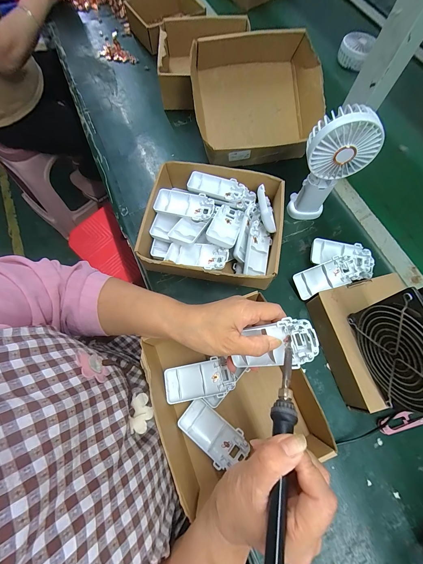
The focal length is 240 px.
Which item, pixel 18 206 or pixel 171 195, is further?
pixel 18 206

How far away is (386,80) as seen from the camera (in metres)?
0.337

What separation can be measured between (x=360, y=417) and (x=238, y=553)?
9.33 inches

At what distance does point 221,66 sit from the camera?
1.540 feet

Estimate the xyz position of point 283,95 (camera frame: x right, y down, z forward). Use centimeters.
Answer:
(14.3, -37.2, 48.5)

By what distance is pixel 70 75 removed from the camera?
0.596 metres

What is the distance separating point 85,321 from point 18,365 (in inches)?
4.92

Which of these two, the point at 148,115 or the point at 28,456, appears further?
the point at 148,115

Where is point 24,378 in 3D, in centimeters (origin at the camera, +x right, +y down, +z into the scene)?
(-14.9, 7.7, 19.5)

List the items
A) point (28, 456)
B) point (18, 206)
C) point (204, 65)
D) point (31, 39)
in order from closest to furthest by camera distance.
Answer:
1. point (28, 456)
2. point (204, 65)
3. point (31, 39)
4. point (18, 206)

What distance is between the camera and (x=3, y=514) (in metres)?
0.147

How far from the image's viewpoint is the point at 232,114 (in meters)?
0.484

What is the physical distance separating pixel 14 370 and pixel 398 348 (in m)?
0.365

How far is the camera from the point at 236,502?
0.194m

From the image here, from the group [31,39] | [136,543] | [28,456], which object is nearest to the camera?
[28,456]

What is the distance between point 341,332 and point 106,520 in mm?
322

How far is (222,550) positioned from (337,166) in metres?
0.448

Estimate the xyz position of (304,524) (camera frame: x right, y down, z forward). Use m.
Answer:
(0.064, 0.167, 0.168)

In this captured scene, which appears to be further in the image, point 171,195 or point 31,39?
point 31,39

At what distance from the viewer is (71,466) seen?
0.194 meters

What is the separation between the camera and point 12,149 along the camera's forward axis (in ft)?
2.780

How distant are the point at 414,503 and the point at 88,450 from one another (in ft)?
1.327

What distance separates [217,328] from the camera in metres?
0.254
